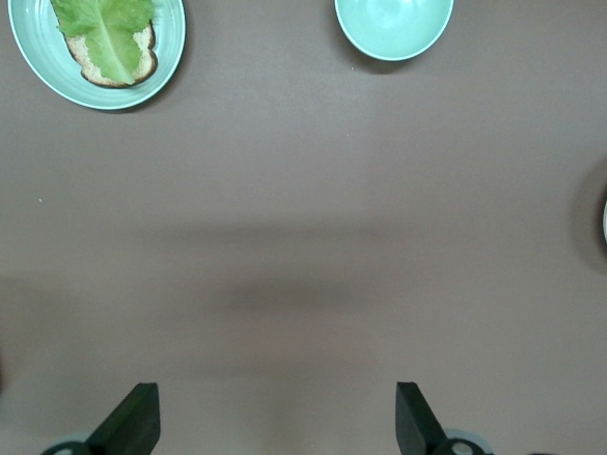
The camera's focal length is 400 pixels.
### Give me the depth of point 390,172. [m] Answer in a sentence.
I'd estimate 0.544 m.

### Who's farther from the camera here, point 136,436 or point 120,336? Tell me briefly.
Point 120,336, I'd say.

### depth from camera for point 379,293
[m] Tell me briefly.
Close to 0.578 m.

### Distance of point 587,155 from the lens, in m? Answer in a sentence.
I'd estimate 0.547 m.

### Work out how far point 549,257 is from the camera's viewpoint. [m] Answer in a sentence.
I'd estimate 0.575 m.

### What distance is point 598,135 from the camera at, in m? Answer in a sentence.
Point 598,135 sits about 0.542 m away.

